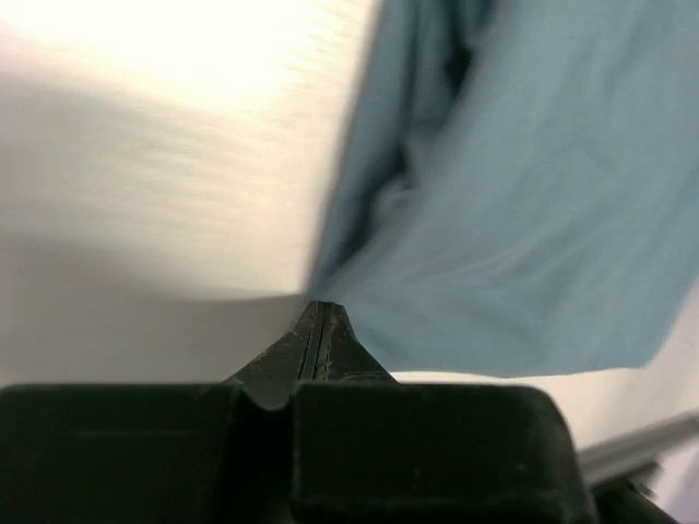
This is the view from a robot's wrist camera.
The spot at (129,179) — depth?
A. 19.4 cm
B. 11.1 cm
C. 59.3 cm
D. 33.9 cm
B
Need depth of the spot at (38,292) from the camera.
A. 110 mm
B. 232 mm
A
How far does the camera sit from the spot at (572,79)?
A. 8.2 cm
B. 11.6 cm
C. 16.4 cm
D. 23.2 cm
C
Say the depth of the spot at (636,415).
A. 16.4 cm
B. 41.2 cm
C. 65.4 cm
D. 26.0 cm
B
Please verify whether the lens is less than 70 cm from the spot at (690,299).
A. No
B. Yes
B
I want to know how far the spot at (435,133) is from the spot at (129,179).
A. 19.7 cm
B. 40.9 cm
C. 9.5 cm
C
